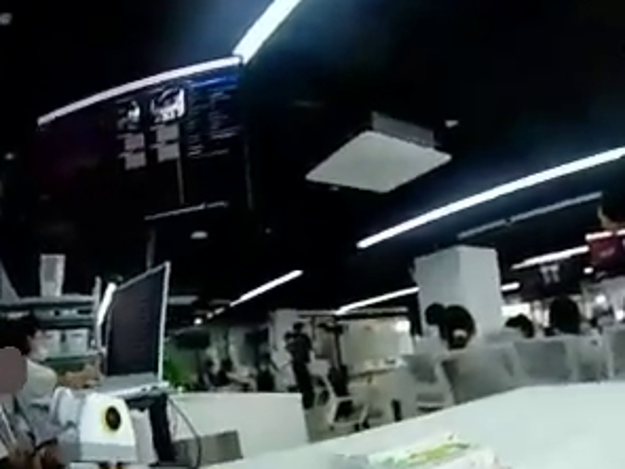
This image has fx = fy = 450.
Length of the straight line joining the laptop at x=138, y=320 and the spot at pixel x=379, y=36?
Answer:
2.40 meters
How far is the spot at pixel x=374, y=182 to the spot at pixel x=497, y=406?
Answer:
3.48 meters
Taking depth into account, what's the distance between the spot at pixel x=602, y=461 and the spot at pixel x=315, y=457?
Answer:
0.44 meters
